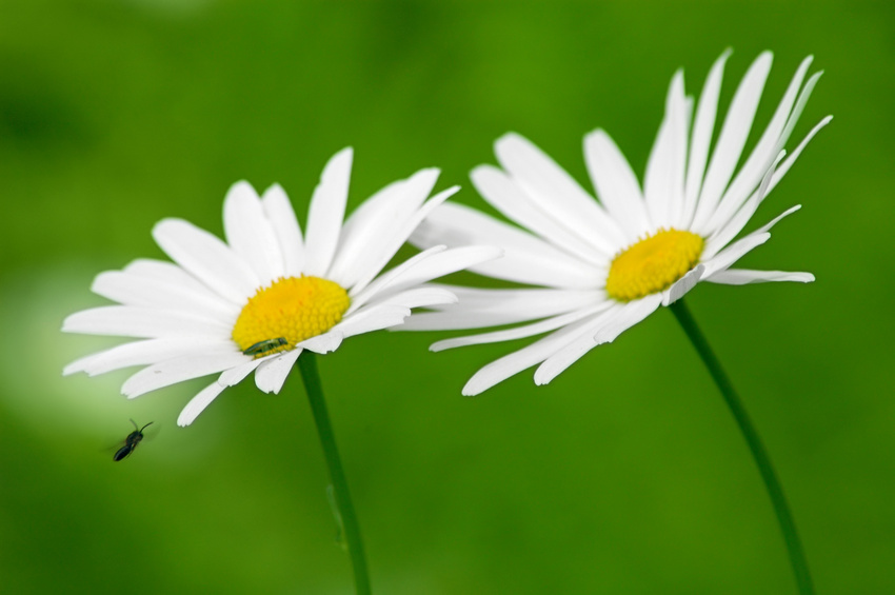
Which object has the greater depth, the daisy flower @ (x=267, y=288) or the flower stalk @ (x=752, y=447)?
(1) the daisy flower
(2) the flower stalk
(1)

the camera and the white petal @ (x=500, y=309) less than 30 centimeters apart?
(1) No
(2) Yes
(2)

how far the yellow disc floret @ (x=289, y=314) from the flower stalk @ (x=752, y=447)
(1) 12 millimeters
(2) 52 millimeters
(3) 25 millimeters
(2)

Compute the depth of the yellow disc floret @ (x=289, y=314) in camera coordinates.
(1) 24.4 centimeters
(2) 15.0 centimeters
(2)

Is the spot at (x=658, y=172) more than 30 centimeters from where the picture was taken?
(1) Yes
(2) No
(2)

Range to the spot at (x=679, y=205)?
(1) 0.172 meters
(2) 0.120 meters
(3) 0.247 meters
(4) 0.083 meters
(1)

